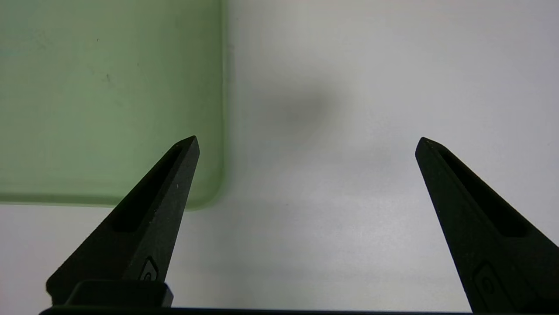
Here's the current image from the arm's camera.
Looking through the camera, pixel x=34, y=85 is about 25.2 cm away.
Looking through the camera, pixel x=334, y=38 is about 23.8 cm away.
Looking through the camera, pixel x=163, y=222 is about 8.9 cm away.
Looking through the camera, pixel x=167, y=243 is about 9.3 cm away.
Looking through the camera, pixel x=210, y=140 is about 24.8 cm away.
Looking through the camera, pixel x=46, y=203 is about 26.1 cm away.
